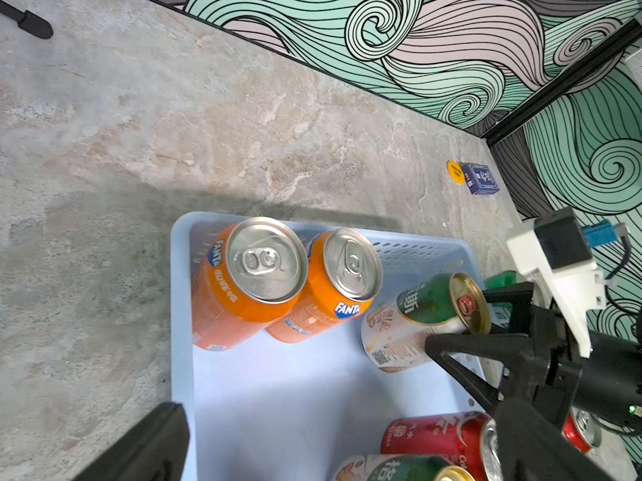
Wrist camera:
In the tool frame, the red can at (x=453, y=436) is offset from the fingertips by 0.088 meters right, 0.157 meters down and 0.096 meters forward.
The orange can at (x=252, y=273) has a depth from the camera of 0.191 meters.
Compared with the fingertips, the orange can at (x=252, y=273) sits off to the side by 0.052 meters left.
